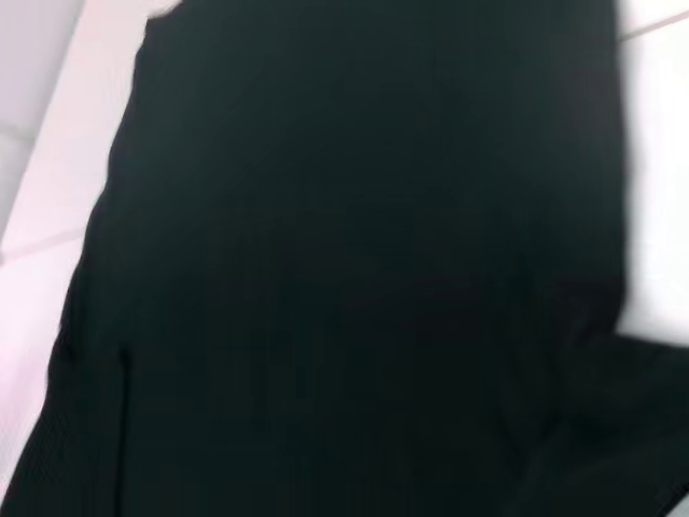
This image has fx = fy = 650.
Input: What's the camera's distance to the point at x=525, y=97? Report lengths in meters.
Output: 0.361 m from the camera.
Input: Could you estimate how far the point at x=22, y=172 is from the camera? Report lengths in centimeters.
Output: Depth: 88.5 cm.
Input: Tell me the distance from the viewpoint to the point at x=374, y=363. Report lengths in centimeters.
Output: The depth is 36.0 cm.
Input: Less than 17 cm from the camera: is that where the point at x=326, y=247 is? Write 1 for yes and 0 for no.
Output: 0
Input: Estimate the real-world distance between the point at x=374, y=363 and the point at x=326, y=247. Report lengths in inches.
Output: Roughly 3.7 in.
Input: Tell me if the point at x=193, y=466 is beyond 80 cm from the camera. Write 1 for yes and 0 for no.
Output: 0
